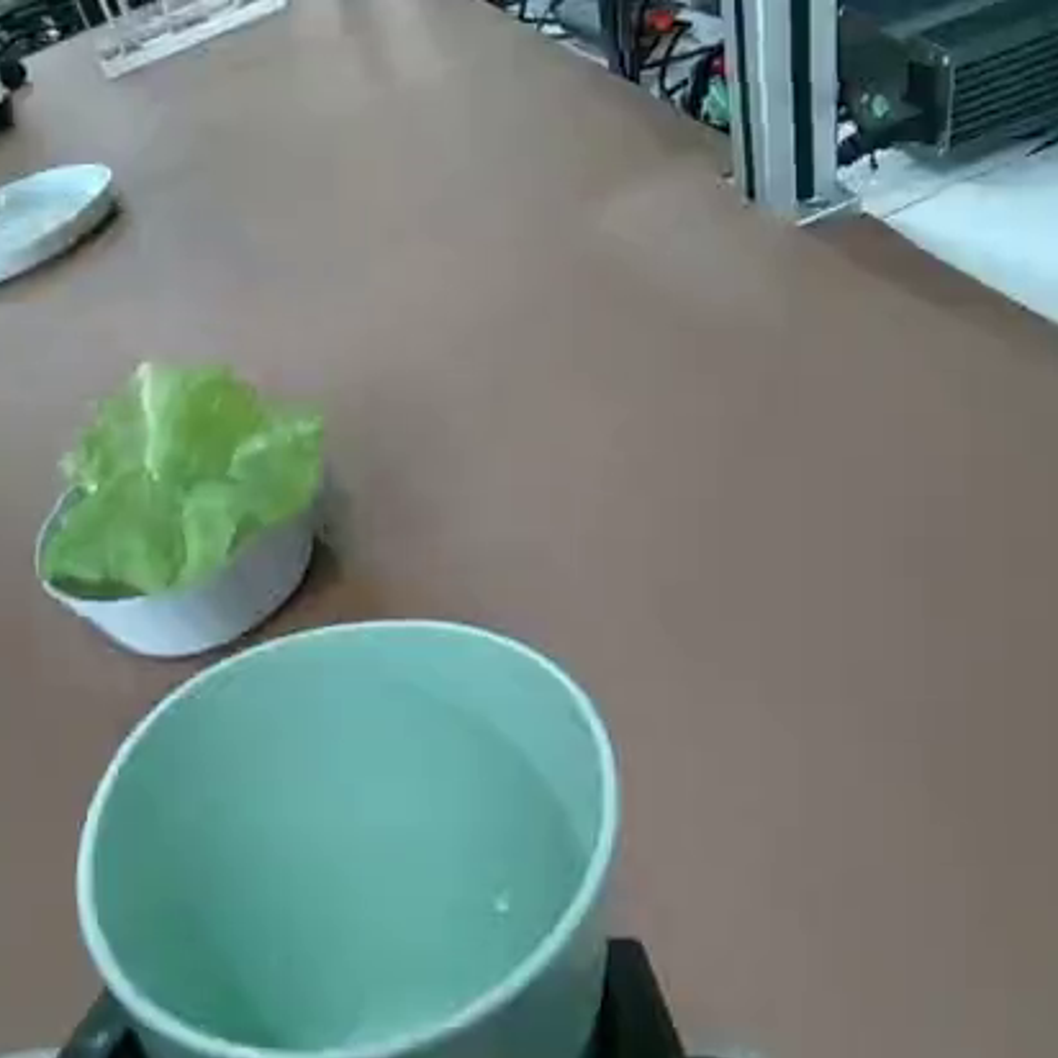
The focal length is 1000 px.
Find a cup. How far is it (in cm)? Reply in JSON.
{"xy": [340, 871], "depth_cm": 16.4}
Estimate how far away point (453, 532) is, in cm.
42.3
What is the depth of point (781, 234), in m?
0.512
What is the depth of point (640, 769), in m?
0.318
